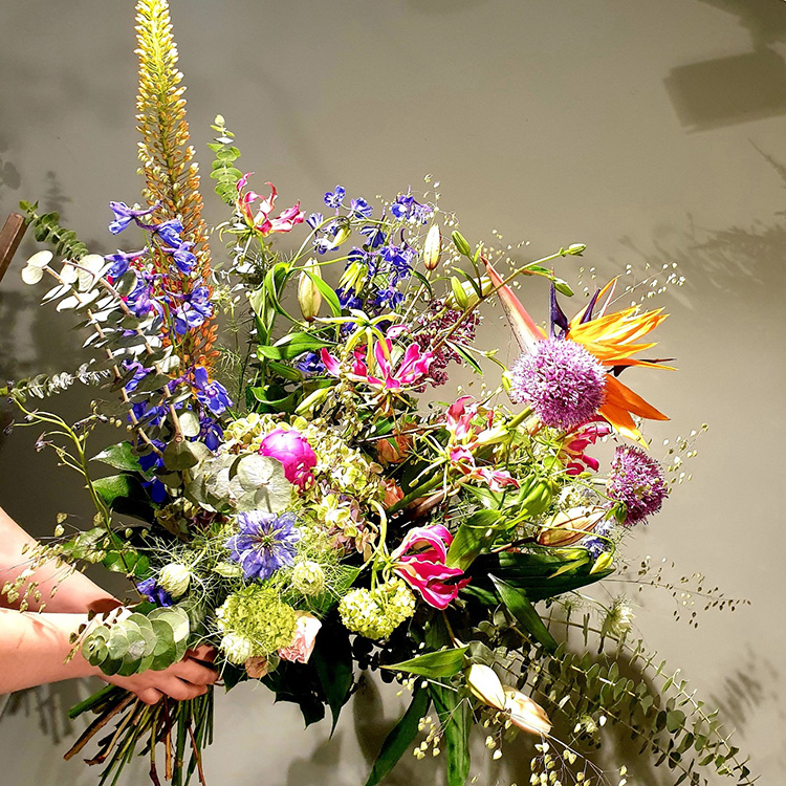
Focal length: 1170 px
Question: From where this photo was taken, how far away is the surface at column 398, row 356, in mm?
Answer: 1003 millimetres

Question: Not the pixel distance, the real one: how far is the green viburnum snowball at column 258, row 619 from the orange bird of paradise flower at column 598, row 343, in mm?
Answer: 345 millimetres

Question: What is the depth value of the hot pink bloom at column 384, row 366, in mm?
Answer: 981 millimetres

